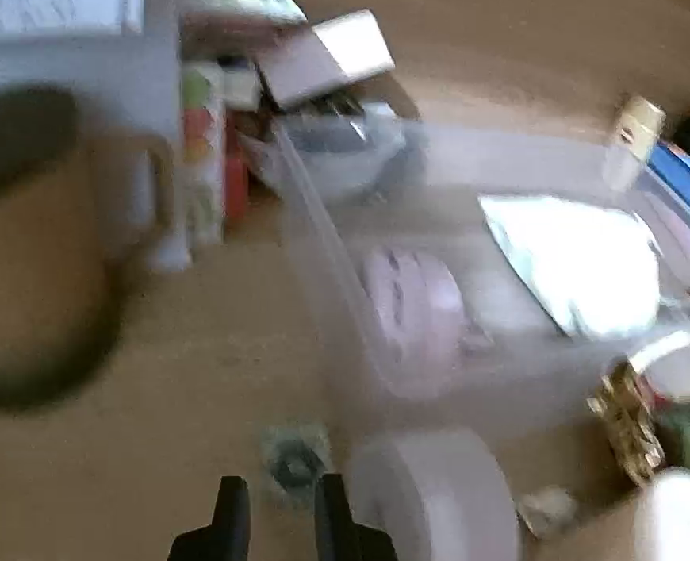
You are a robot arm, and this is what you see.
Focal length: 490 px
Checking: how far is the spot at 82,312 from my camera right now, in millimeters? About 162 millimeters.
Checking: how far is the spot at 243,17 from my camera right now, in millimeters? About 181 millimeters.
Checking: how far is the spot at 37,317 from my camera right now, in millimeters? About 140 millimeters.
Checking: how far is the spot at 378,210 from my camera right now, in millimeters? About 290 millimeters.
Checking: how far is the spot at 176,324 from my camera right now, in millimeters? About 213 millimeters.
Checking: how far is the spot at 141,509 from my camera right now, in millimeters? About 145 millimeters.
